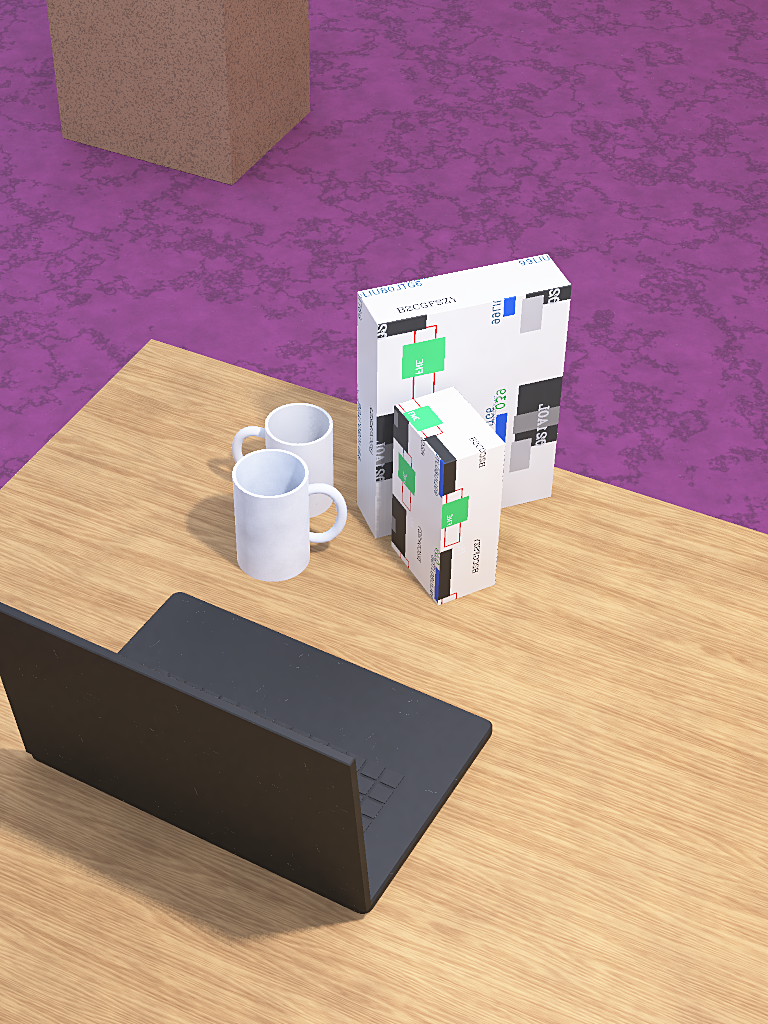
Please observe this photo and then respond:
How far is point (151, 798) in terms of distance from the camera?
152.6 cm

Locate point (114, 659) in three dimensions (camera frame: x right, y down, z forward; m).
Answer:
(-0.207, 0.113, 1.386)

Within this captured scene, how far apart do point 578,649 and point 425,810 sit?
0.829 feet

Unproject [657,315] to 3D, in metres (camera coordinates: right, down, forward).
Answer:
(0.552, -0.396, 3.643)

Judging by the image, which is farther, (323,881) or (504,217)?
(504,217)

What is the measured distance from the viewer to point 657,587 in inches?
69.67

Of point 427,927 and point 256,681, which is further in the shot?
point 256,681

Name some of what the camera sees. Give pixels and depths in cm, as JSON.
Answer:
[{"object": "box", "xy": [473, 353], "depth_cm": 170.5}]

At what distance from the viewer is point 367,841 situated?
1518 mm

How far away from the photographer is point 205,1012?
1.41 meters

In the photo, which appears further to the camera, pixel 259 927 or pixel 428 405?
pixel 428 405

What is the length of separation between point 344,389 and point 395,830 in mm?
1988

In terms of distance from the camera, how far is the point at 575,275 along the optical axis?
374.6 cm

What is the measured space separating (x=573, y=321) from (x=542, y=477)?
1825mm

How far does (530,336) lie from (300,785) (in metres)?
0.55

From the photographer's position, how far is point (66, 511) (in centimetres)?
184.3

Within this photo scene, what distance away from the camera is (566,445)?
3331 mm

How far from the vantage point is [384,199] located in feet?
12.98
